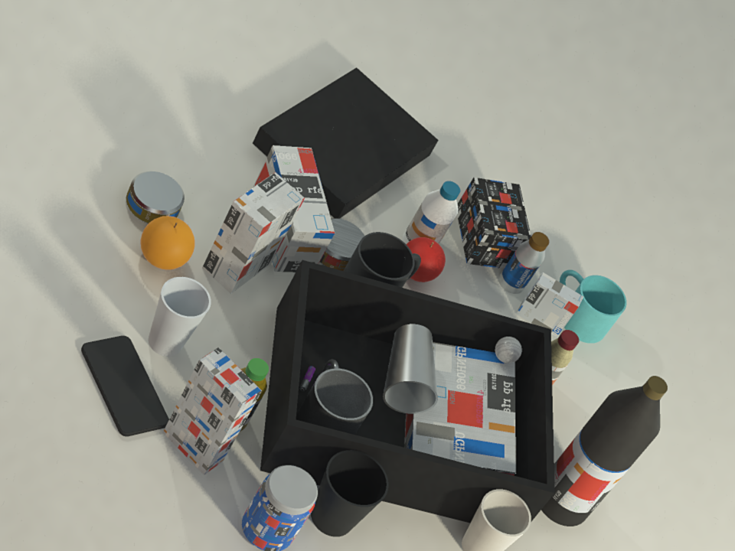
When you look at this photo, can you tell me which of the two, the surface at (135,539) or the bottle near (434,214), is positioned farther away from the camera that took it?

the bottle near (434,214)

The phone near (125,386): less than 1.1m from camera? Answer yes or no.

no

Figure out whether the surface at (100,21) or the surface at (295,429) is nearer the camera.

the surface at (295,429)

